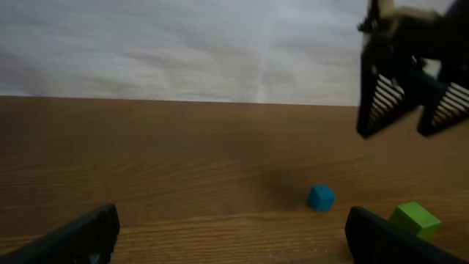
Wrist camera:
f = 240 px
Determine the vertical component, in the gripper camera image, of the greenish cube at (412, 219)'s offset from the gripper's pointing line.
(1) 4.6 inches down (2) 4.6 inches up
(1)

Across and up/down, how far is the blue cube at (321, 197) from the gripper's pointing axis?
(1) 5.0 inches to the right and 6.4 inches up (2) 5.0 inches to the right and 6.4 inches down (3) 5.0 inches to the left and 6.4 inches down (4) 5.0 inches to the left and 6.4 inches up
(2)

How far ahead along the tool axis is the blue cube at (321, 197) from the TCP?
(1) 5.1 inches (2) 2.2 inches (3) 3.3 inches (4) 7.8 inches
(4)

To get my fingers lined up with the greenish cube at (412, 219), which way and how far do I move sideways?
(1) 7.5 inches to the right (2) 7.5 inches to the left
(1)

